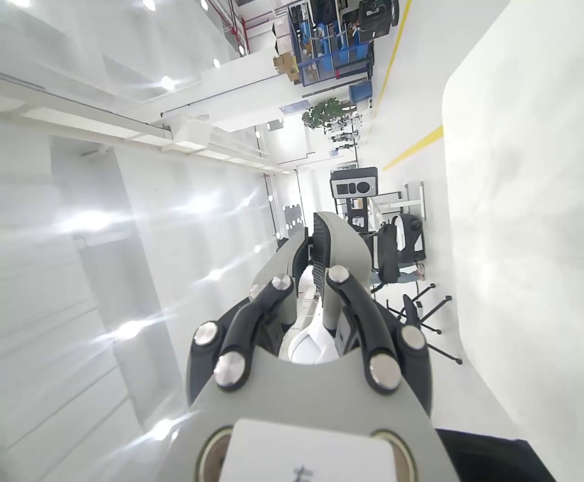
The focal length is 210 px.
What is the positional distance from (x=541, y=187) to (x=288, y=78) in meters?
5.84

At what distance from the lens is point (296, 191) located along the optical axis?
25.448 feet

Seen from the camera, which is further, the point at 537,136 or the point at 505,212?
the point at 505,212

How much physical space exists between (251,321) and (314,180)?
24.904 ft

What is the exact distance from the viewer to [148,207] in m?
4.43

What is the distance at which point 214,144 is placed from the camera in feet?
19.21

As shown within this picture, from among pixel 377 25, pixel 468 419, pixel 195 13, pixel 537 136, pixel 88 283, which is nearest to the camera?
pixel 537 136

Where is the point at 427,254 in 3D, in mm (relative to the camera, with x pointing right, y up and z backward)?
(1527, -374, -2617)

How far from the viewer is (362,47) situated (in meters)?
4.07

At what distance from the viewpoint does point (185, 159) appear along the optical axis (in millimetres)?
5355

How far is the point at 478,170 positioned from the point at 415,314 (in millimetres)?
2427

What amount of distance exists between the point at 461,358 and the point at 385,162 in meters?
3.61

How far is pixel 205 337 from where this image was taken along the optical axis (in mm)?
70

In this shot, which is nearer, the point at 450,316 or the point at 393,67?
the point at 450,316

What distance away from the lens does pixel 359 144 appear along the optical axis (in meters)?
6.70

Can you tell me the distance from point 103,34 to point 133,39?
64.0 centimetres

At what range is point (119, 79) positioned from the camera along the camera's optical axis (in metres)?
4.15

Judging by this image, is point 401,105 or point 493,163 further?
point 401,105

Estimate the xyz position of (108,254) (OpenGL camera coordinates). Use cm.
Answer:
(-362.3, -53.7, -366.7)

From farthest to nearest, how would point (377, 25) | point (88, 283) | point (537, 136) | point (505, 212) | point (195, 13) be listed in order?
point (195, 13) > point (88, 283) > point (377, 25) > point (505, 212) > point (537, 136)

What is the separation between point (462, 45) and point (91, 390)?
6247mm

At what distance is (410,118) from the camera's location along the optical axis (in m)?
2.61

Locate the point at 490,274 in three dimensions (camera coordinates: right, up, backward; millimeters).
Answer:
(301, -82, -338)
